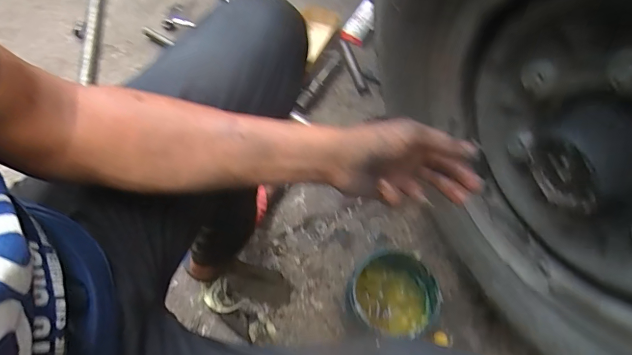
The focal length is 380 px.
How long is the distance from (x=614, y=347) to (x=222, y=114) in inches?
18.51

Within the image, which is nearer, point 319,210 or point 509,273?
point 509,273

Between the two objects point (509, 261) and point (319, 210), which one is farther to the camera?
point (319, 210)

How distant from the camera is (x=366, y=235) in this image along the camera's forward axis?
0.74 meters

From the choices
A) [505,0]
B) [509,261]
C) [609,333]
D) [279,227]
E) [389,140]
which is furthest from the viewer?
[279,227]

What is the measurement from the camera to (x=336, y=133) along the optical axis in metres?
0.34

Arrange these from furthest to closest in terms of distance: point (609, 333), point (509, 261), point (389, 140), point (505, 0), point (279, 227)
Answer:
point (279, 227)
point (509, 261)
point (609, 333)
point (505, 0)
point (389, 140)

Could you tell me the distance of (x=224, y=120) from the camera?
0.33 m

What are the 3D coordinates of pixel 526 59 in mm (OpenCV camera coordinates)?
(227, -127, 407)

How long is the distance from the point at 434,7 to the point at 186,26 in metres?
0.71

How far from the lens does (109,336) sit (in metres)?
0.33

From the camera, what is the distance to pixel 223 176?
340mm

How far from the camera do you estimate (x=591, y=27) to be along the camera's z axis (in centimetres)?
34.6

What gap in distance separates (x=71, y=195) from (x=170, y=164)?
12.1 centimetres

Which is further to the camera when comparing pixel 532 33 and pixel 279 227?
pixel 279 227

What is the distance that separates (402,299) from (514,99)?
370mm

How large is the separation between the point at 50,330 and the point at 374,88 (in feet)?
2.59

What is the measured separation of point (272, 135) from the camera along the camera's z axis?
0.34m

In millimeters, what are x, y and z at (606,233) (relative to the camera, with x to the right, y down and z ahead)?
(292, 56, 380)

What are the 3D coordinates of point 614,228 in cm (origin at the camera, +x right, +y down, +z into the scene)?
(29.3, 5.0, 37.1)

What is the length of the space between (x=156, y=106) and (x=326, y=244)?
486 mm

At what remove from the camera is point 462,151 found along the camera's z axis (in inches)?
13.59

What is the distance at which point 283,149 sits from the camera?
0.34 metres
